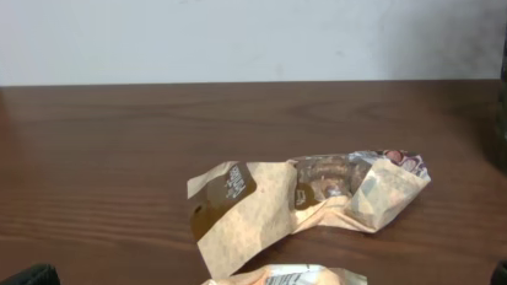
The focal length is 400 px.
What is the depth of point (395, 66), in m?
0.583
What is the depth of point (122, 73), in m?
0.653
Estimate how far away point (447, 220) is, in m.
0.337
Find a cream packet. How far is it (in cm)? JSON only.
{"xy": [259, 202], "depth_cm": 30.1}
